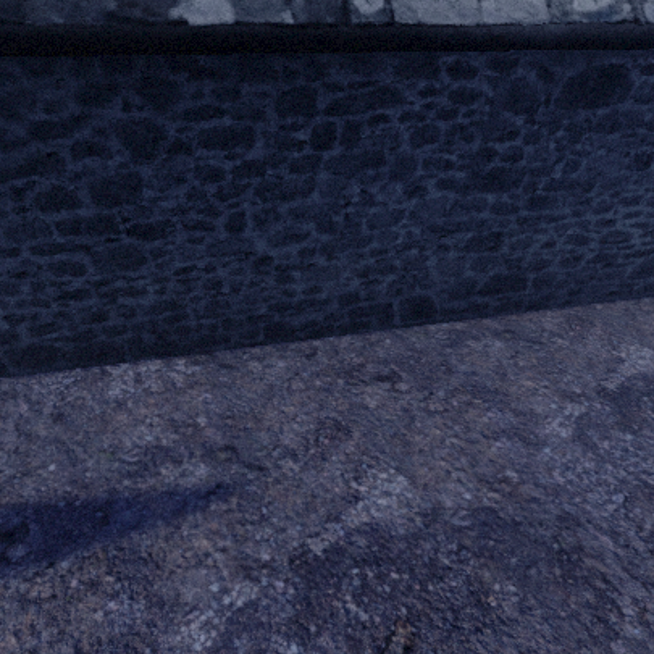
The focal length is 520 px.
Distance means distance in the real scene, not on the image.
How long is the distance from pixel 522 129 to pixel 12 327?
4847mm

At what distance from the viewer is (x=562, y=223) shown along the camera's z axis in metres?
5.48

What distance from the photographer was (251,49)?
3.52 meters

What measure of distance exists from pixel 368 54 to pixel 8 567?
4434 mm

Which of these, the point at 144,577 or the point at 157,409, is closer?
the point at 144,577

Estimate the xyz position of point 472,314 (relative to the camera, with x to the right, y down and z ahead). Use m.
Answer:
(1.60, -0.15, 5.88)

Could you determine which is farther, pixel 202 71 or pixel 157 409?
pixel 157 409

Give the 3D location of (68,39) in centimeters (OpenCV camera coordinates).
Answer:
(-165, -183, 316)

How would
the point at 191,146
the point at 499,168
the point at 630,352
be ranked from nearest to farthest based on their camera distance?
the point at 191,146
the point at 499,168
the point at 630,352

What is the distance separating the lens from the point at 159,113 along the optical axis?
374cm

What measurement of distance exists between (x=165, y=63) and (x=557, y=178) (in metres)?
3.73

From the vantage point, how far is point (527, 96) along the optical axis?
14.9 feet

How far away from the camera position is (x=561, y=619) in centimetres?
333

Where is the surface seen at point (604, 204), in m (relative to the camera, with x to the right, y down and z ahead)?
(2.82, -1.26, 5.49)

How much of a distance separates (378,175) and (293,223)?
0.86m

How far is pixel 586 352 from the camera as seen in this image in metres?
5.56

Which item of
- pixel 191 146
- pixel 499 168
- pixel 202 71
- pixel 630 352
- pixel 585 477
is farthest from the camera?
pixel 630 352

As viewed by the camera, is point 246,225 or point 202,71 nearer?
point 202,71

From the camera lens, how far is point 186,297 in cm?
471

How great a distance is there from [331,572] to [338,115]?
339cm

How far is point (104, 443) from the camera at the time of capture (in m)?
4.13

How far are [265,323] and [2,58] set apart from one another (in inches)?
118

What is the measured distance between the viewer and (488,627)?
325 cm
